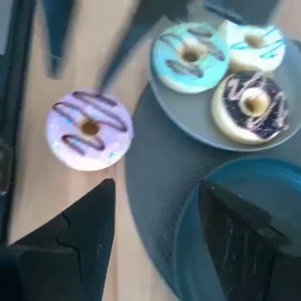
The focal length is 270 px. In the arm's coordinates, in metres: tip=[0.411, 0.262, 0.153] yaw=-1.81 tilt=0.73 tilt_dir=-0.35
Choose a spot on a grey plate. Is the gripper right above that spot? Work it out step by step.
Grey plate: at (202, 117)
Going straight down, the gripper lands at: (129, 230)
Error right in the picture ≈ 0.078 m
Error up in the picture ≈ 0.119 m
Picture right, in the arm's axes = (cos(yaw), sin(yaw)) = (cos(-1.81), sin(-1.81)) = (-0.237, -0.972)
Picture up, in the arm's axes = (-sin(yaw), cos(yaw)) = (0.972, -0.237)
Move = error right * picture right + error up * picture up = 0.078 * (-0.237, -0.972) + 0.119 * (0.972, -0.237) = (0.097, -0.104) m
Target = tip + move = (0.411, 0.262) + (0.097, -0.104) = (0.508, 0.158) m
Length of the move = sqrt(0.097^2 + (-0.104)^2) = 0.142 m
Lined up (within 0.02 m)? 0.142 >= 0.02, so no
